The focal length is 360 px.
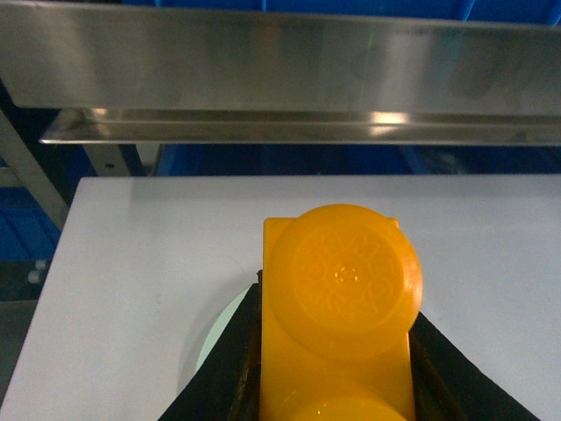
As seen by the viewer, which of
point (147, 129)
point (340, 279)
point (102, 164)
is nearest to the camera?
point (340, 279)

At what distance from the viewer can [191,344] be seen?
26.7 cm

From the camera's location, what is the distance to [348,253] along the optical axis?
6.8cm

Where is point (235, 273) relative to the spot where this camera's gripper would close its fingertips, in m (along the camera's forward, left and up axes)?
(0.203, 0.053, -0.024)

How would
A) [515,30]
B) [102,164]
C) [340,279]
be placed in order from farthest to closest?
1. [102,164]
2. [515,30]
3. [340,279]

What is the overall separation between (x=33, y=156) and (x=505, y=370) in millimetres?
544

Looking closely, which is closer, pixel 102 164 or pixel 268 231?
pixel 268 231

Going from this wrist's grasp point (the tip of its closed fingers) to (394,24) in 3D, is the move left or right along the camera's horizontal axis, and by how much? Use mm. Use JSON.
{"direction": "right", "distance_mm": 60}

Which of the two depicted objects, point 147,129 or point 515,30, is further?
point 147,129

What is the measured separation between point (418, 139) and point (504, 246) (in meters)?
0.145

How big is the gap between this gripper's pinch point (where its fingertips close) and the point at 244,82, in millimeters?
189

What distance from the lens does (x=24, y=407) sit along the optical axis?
0.790 feet

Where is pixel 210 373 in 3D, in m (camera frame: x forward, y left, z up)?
(0.065, 0.014, -0.028)

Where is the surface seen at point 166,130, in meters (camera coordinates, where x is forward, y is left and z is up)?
(0.286, 0.098, 0.072)

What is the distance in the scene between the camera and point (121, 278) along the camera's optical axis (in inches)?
11.68

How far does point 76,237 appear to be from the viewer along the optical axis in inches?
12.47

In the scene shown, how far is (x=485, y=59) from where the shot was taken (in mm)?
248

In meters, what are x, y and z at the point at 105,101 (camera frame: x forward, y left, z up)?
(0.248, 0.128, 0.083)

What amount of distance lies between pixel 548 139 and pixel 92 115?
0.398 meters

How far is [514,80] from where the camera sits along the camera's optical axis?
0.263 metres

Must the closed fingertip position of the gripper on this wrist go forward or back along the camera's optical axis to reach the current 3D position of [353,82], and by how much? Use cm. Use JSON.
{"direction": "forward", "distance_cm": 15.1}

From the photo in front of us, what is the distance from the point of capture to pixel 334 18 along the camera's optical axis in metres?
0.219

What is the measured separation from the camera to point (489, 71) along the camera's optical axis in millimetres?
256

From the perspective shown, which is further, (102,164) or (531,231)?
(102,164)

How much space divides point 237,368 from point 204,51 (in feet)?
0.709

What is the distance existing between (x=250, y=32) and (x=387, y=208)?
0.218 metres

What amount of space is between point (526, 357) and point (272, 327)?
1.005 feet
